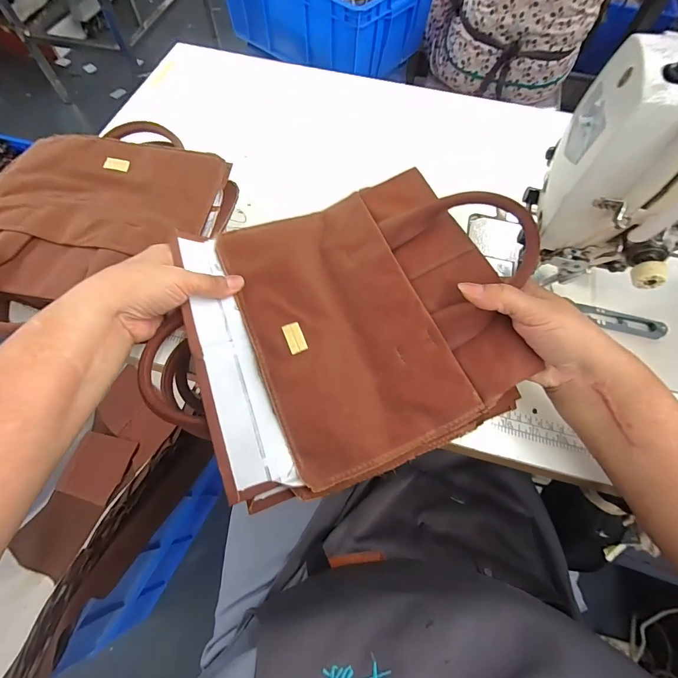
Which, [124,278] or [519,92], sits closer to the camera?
[124,278]

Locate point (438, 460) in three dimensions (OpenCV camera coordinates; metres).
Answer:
(0.143, 0.175, 0.494)

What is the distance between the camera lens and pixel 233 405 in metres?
0.279

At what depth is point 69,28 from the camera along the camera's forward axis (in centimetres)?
181.8

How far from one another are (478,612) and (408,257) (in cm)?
27.2

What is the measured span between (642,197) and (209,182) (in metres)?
0.399

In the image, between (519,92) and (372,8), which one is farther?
(519,92)

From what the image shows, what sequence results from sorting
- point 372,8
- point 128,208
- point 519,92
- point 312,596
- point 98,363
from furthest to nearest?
point 519,92 > point 372,8 > point 128,208 > point 312,596 > point 98,363

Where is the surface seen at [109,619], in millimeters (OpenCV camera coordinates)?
(-443, 542, 662)

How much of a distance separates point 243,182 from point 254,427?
326 millimetres

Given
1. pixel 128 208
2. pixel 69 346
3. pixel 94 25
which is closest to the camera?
pixel 69 346

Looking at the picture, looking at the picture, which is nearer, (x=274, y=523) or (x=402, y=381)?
(x=402, y=381)

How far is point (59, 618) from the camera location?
468 millimetres

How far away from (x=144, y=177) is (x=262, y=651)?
18.22 inches

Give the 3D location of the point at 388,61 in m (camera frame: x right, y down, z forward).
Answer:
(0.144, -0.803, 0.989)

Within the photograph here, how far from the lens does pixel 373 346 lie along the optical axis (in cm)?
29.8

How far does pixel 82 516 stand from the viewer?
0.571 metres

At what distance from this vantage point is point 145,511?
54.9 centimetres

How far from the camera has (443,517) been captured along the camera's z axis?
42.8 centimetres

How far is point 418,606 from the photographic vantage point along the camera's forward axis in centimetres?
23.7

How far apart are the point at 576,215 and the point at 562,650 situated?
11.22 inches

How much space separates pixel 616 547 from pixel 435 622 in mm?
411

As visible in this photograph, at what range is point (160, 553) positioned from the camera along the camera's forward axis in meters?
0.755
